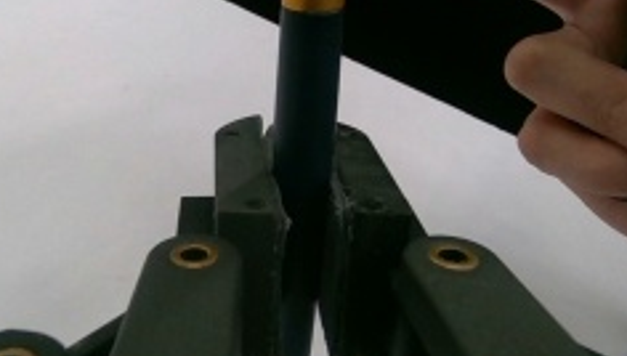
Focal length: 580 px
nearer the camera, the surface at column 306, row 89 or the surface at column 65, row 46:
surface at column 306, row 89
camera distance difference the surface at column 272, row 59 vs the surface at column 623, row 14 (inches):
8.7
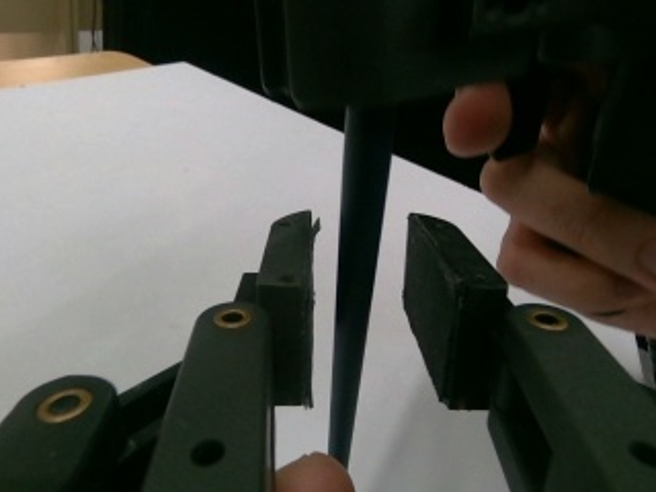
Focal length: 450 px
nearer the camera, the surface at column 35, row 433 or the surface at column 216, row 177:
surface at column 35, row 433
